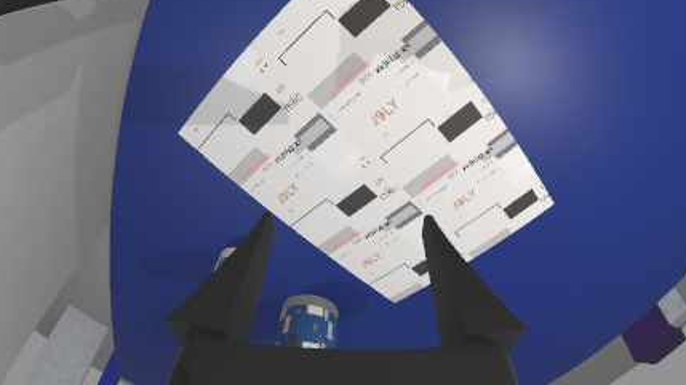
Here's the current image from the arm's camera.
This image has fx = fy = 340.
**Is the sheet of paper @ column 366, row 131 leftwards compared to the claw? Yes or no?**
no

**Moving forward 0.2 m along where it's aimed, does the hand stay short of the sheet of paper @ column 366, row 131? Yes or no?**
no

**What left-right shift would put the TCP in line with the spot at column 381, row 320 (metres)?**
right 0.044

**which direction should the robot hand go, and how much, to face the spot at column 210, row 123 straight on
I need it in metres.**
left 0.117, up 0.007

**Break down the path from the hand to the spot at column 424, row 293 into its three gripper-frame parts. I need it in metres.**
right 0.089, down 0.196, forward 0.120

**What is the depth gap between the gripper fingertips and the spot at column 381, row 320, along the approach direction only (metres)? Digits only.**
0.123

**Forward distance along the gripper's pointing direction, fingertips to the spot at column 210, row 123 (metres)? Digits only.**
0.117

